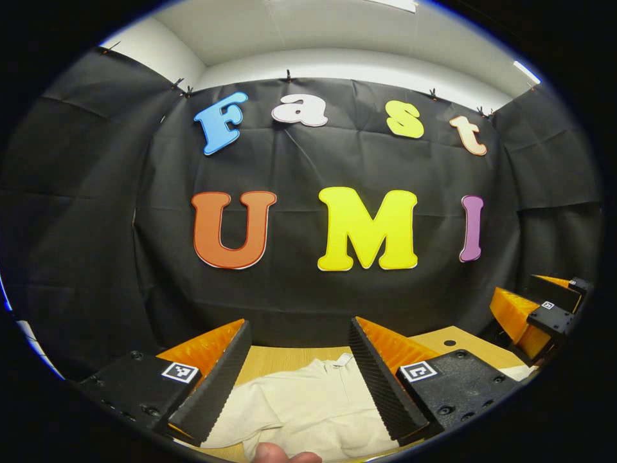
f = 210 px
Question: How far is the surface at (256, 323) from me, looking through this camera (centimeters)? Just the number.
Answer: 57.4

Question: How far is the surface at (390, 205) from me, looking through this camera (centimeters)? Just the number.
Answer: 62.8

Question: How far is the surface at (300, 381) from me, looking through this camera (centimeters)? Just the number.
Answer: 37.8

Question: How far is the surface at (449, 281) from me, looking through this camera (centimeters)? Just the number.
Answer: 60.4

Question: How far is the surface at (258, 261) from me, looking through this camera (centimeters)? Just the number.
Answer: 60.1

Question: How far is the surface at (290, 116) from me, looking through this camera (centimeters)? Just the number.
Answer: 66.5

